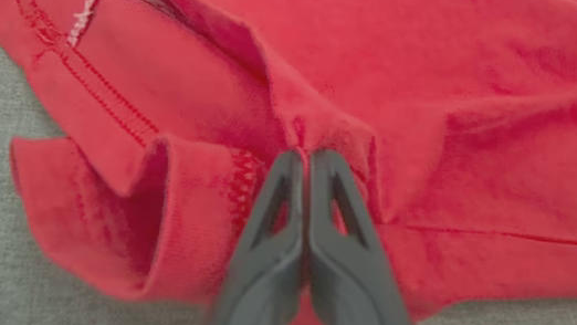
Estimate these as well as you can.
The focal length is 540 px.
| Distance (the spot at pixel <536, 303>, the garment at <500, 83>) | 3.0 inches |
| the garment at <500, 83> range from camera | 7.6 inches |
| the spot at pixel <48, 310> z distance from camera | 5.2 inches |
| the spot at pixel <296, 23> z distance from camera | 7.4 inches |
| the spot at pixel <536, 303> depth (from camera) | 6.8 inches |
